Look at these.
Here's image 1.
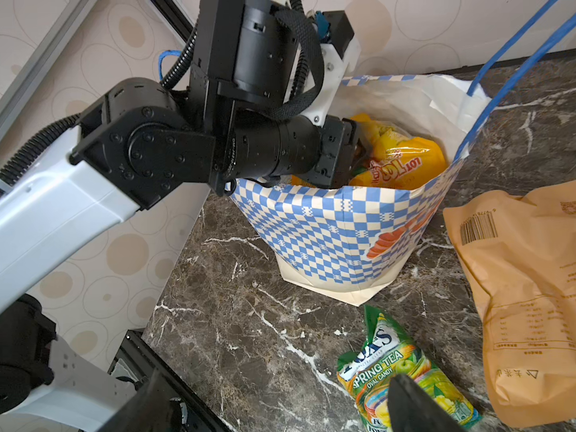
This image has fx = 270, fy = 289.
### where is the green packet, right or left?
right

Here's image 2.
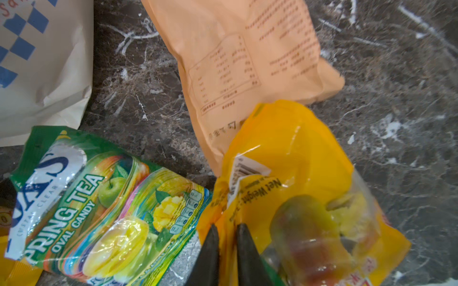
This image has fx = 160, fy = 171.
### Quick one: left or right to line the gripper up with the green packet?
left

